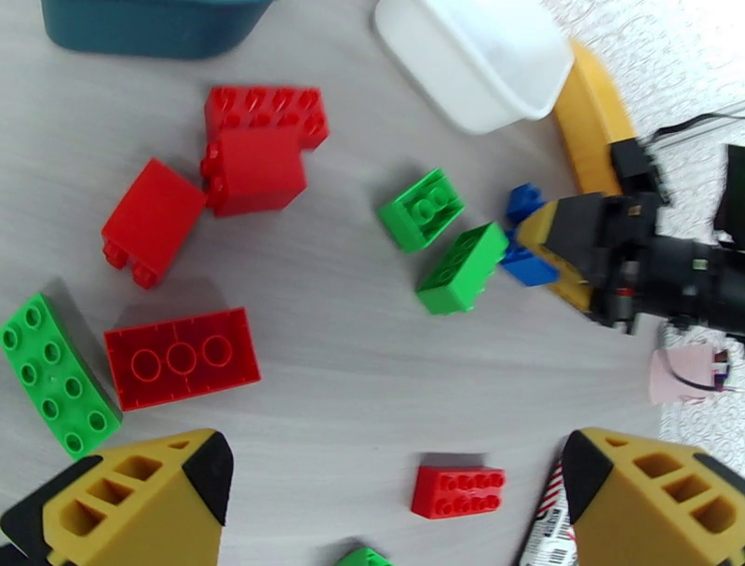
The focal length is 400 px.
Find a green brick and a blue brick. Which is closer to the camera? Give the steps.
Green brick: at (425, 208), depth ≈ 23.5 cm
Blue brick: at (526, 199), depth ≈ 30.8 cm
Depths: 23.5 < 30.8
Closer to the camera: green brick
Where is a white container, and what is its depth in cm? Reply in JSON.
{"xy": [467, 61], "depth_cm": 22.7}
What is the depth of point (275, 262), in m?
0.191
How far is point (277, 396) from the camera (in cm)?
17.8
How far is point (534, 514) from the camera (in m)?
0.278
